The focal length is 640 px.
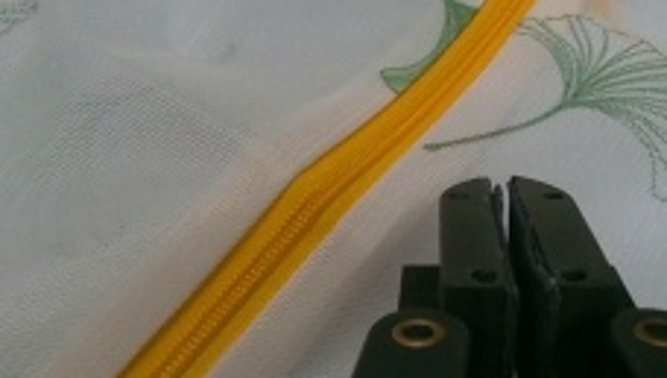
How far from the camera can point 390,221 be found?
0.11 metres

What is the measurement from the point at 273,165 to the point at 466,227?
54 mm

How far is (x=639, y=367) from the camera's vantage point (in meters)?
0.06

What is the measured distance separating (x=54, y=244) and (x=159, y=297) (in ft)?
0.08

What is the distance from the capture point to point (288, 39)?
0.484ft

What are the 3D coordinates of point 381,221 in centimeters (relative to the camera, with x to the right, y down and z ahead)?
(0.8, 0.5, 10.6)

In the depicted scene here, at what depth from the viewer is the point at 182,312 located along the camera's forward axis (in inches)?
4.57

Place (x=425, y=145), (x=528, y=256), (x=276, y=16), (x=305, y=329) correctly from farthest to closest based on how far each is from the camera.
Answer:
(x=276, y=16) > (x=425, y=145) > (x=305, y=329) > (x=528, y=256)

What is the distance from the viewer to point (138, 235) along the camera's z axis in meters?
0.12

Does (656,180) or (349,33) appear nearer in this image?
(656,180)

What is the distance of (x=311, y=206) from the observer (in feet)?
0.39

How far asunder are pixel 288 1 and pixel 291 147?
4.3cm

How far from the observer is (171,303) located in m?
0.12

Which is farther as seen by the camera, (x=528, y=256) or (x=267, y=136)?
(x=267, y=136)

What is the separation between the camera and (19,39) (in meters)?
0.16

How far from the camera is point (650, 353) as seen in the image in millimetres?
58

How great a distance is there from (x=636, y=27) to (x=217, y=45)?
0.10 m

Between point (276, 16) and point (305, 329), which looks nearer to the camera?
point (305, 329)

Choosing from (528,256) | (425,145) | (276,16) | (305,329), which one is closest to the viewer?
(528,256)

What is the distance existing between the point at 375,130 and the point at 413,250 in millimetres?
36

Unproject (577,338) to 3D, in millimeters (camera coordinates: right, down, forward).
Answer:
(28, 17, 69)

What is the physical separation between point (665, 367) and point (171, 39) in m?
0.13

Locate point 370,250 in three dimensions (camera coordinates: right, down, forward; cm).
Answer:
(0.6, 1.0, 10.4)
